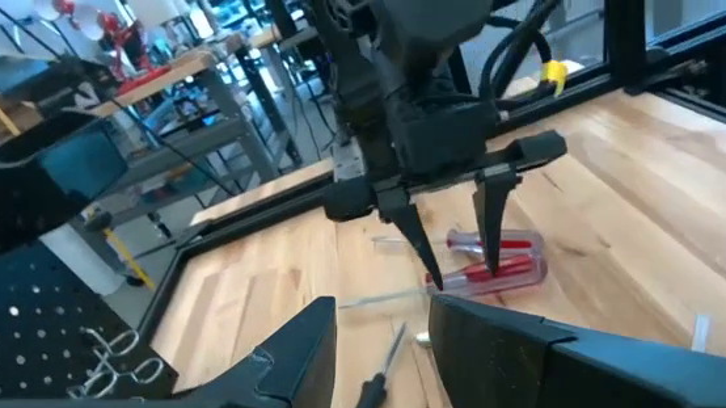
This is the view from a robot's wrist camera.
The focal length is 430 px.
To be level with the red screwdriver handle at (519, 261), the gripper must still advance 257 mm.
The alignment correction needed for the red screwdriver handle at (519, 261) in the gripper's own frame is 140 mm to the right and 93 mm down.
